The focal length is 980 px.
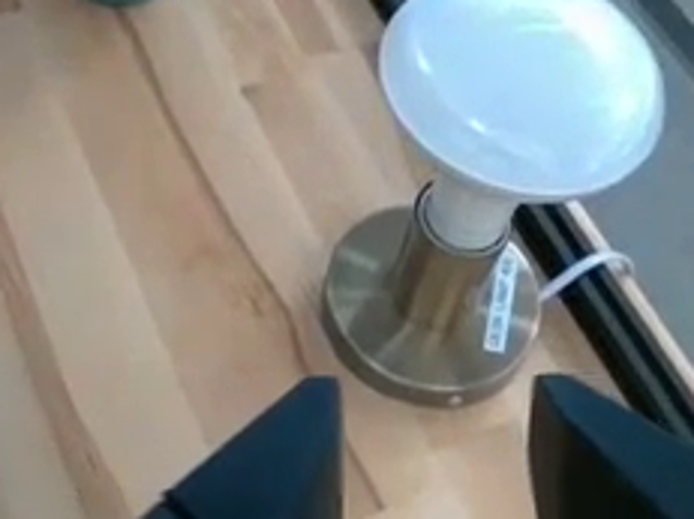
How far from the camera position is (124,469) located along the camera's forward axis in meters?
0.392

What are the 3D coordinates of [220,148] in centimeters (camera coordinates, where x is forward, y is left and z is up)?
(48.8, 6.3, 5.5)

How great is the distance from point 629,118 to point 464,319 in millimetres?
141

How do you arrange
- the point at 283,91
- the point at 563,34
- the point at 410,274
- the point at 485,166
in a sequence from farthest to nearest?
the point at 283,91 > the point at 410,274 > the point at 563,34 > the point at 485,166

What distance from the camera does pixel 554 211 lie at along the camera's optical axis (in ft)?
1.567

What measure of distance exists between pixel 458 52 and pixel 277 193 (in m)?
0.186

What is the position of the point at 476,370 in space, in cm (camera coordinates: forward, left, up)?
(42.0, -5.6, -4.8)

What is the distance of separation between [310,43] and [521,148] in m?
0.267

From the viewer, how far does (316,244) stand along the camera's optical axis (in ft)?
1.531

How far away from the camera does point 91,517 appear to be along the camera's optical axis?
14.93 inches

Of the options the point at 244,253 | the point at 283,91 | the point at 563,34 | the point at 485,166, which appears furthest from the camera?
the point at 283,91

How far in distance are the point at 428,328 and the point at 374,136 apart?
130 millimetres

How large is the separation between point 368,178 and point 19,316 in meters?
0.180

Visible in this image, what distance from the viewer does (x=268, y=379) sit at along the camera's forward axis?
0.424 meters

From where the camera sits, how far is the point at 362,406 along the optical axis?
1.388ft

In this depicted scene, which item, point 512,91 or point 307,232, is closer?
point 512,91

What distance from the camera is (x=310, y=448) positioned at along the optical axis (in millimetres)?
85

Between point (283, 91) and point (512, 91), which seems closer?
point (512, 91)

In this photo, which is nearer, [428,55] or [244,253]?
[428,55]

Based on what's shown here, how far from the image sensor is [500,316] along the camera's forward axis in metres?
0.434

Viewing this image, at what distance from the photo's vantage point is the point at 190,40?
52.6cm

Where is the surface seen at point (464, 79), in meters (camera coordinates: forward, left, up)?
(0.305, -0.037, 0.056)

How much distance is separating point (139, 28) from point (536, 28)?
273 mm
